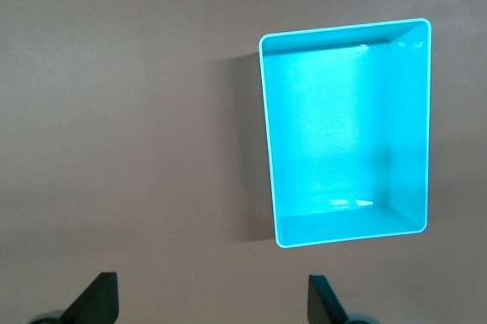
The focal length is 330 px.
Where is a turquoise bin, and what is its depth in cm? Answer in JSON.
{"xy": [347, 88], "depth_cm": 56.3}
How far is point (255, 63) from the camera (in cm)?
55.3
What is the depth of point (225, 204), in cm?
60.3
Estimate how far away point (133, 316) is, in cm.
64.6
